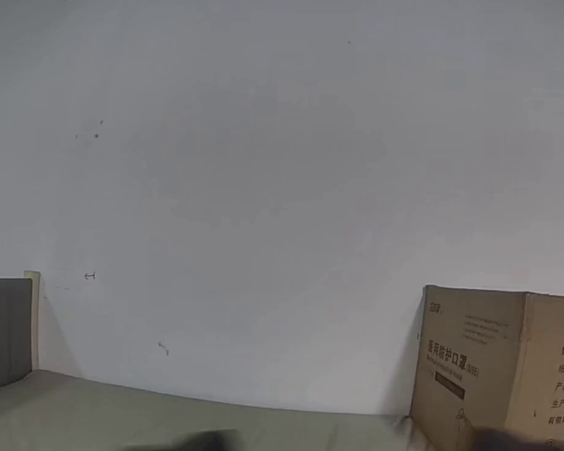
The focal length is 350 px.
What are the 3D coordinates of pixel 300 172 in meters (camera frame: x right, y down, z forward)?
(0.062, -0.193, 1.249)

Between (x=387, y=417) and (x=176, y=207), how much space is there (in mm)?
1069

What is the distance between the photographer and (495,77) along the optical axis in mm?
1299

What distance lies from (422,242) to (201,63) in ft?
3.684

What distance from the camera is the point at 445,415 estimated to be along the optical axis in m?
0.808

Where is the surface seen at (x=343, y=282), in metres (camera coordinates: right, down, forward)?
(0.213, 0.195, 1.185)

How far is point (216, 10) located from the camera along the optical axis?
4.515 ft

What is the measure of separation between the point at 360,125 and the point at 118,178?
93.1cm

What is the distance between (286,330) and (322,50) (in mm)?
1101

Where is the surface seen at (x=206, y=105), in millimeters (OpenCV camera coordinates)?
(-298, -465, 1300)

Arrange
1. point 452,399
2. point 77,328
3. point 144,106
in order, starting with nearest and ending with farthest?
1. point 452,399
2. point 77,328
3. point 144,106

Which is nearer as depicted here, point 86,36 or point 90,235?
point 90,235

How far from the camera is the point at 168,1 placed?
1.396 meters

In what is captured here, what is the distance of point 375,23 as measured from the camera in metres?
1.346

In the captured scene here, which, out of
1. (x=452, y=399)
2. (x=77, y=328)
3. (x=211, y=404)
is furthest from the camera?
(x=77, y=328)

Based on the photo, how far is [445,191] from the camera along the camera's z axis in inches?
48.23

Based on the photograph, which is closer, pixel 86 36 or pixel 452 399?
pixel 452 399

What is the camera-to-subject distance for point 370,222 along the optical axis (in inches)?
47.81

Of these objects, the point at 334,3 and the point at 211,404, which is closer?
the point at 211,404

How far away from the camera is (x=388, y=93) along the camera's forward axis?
1291 millimetres

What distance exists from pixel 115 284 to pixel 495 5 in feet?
7.129

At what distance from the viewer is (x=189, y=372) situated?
3.759 ft

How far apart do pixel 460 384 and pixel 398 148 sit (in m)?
0.869
